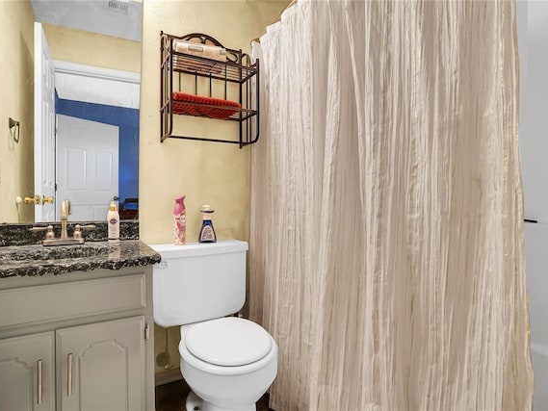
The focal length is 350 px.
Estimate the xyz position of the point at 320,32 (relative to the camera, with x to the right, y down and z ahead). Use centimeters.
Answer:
(19, -71, 144)

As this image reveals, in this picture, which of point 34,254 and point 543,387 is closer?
point 543,387

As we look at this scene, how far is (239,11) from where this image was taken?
2.09m

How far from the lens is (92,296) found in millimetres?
1247

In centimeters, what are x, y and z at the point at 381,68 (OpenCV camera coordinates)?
(35, -44, 114)

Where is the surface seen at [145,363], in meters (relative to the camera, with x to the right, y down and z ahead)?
(-0.48, 0.59, 1.35)

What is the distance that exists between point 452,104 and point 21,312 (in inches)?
56.6

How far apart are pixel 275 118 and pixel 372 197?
0.84 metres

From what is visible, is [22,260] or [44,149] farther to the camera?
[44,149]

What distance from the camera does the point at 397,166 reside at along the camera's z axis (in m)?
1.10

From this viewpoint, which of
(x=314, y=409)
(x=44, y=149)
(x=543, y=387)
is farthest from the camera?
(x=44, y=149)

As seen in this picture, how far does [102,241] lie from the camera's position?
177cm

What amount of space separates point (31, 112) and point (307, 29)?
1288 millimetres

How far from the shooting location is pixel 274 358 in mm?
1413

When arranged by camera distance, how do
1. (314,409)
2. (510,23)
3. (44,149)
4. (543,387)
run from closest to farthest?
1. (510,23)
2. (543,387)
3. (314,409)
4. (44,149)

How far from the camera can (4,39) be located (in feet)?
5.12

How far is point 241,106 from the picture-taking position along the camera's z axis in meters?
1.94

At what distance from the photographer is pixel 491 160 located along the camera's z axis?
900 millimetres

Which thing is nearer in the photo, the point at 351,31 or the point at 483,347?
the point at 483,347

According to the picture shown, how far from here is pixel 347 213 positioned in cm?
131

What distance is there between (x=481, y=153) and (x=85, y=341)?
54.3 inches

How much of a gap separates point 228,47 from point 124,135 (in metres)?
0.79

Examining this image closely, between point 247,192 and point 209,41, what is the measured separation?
2.86ft
